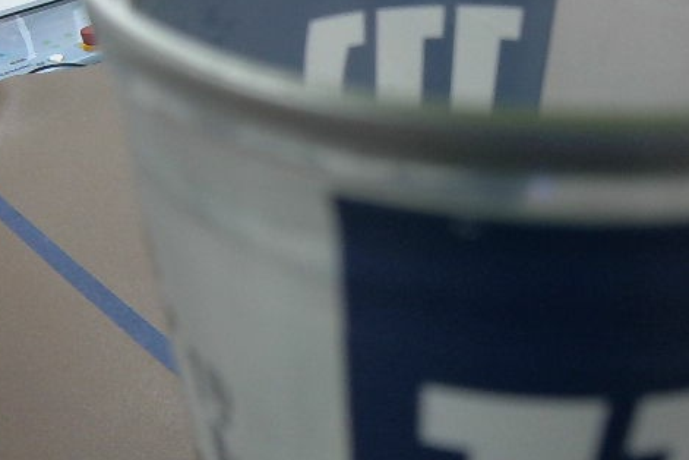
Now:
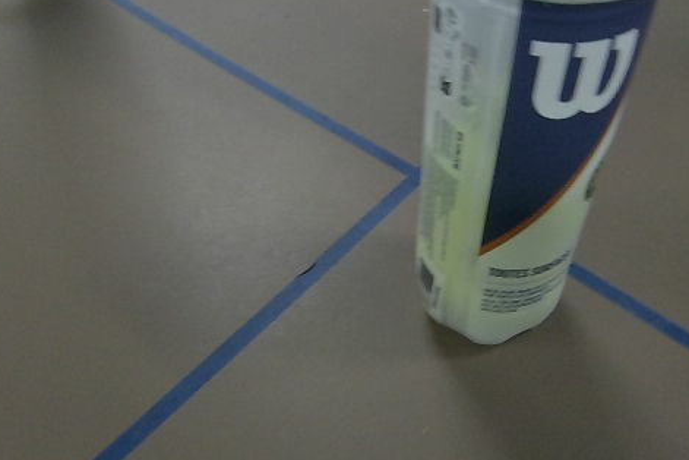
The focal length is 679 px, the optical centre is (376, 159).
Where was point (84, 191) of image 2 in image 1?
out of view
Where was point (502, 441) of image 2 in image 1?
out of view
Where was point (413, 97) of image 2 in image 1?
hidden
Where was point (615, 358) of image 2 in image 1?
out of view
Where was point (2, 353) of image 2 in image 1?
out of view
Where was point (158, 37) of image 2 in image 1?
out of view
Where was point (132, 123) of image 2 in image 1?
out of view
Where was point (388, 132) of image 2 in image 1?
hidden
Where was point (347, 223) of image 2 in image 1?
out of view
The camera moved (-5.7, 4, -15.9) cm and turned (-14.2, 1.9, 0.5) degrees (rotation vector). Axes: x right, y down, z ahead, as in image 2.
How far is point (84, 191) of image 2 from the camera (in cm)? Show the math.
In image 1: out of view, so can't triangulate
Estimated depth ~ 41.2 cm
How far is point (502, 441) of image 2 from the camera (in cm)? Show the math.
In image 1: out of view, so can't triangulate
Estimated depth ~ 31.0 cm
